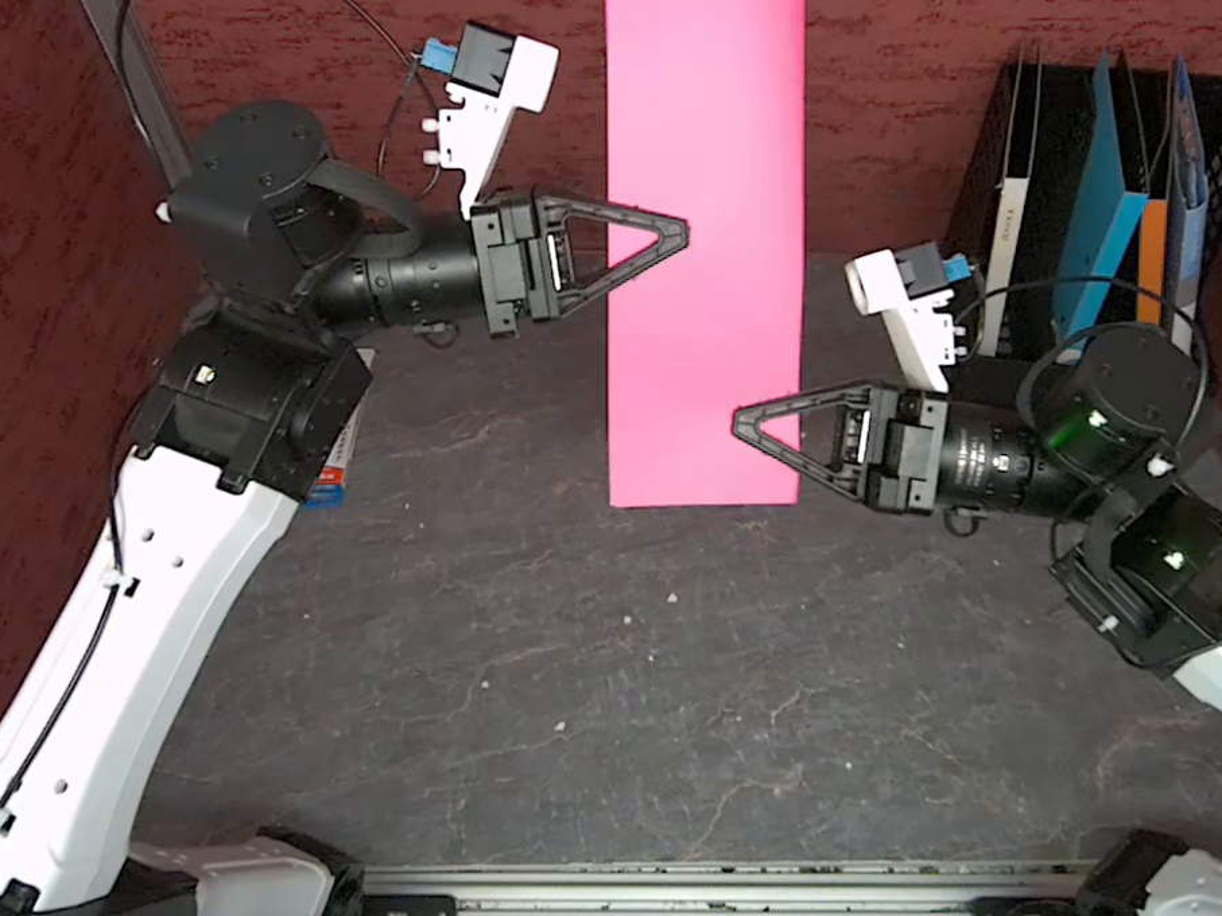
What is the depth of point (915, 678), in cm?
89.5
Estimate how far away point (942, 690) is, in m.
0.892
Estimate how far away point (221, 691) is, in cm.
88.1
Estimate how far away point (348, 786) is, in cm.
83.2
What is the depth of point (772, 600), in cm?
94.6
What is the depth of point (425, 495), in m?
1.015
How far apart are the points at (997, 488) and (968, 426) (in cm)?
3.6
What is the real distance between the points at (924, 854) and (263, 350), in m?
0.680
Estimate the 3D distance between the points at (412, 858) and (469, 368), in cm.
50.7
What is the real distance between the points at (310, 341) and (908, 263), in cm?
31.2
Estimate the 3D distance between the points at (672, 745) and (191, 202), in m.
0.645
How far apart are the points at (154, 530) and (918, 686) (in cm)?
69.9
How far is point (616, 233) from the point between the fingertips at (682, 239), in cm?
3.4
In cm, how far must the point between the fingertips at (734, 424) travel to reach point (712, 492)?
3.9
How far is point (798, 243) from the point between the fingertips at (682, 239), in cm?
6.4
